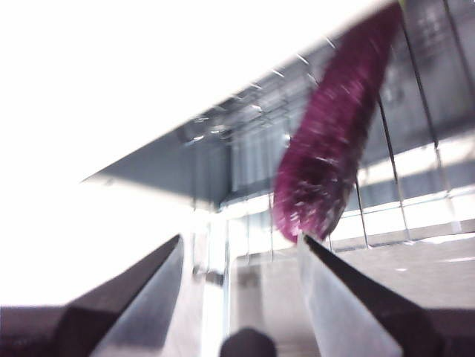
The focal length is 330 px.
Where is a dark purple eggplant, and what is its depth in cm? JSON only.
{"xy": [317, 170], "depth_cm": 17.8}
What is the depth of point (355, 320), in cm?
7.3
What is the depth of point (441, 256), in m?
0.236
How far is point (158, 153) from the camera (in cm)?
31.4
